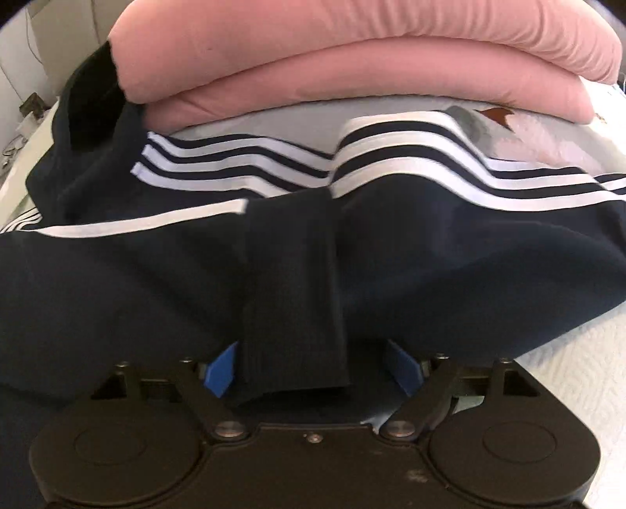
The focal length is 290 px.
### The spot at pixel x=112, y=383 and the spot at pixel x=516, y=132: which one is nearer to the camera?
The spot at pixel x=112, y=383.

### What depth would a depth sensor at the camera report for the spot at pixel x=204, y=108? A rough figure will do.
The camera is 10 inches from the spot at pixel x=204, y=108.

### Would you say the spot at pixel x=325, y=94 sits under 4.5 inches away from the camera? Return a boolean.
false

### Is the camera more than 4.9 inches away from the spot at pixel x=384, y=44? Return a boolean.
true

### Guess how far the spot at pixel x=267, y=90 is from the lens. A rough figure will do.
10 inches from the camera.

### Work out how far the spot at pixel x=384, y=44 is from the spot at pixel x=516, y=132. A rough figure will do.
7 inches

